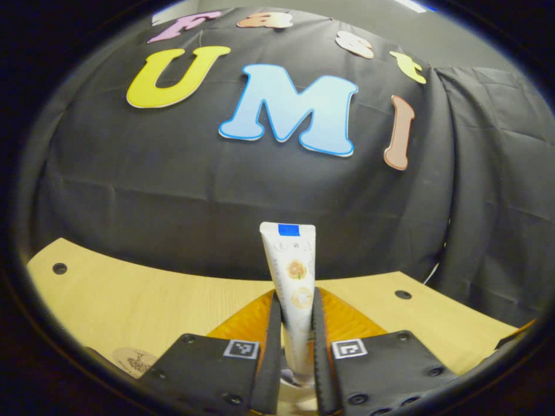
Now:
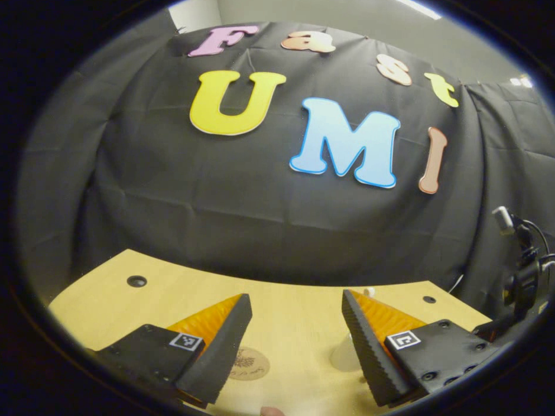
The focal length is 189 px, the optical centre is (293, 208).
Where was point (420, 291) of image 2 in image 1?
[391, 284]
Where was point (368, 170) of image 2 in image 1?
[317, 135]
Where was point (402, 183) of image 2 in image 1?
[362, 152]
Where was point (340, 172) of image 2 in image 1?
[280, 137]
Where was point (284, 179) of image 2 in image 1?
[212, 148]
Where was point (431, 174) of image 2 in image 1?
[398, 146]
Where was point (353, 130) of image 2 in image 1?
[299, 92]
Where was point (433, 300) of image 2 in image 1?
[408, 295]
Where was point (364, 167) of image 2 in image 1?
[312, 131]
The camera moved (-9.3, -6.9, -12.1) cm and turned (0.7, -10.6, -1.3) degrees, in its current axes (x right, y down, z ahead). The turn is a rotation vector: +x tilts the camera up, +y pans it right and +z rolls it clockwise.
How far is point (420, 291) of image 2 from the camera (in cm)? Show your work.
Same point in image 1: (391, 284)
Lens distortion: too large to triangulate
Estimated depth: about 51.4 cm
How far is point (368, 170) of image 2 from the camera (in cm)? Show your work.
Same point in image 1: (317, 135)
Lens distortion: too large to triangulate
Estimated depth: about 57.0 cm
